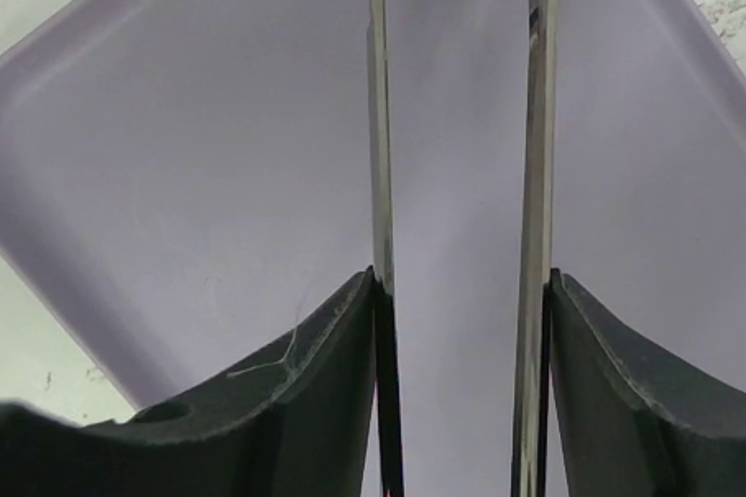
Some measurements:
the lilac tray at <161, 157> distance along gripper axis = 6.5 centimeters.
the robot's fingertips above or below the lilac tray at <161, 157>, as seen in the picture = Below.
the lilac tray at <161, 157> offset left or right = 9.8 centimeters left.
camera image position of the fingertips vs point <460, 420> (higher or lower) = Higher.
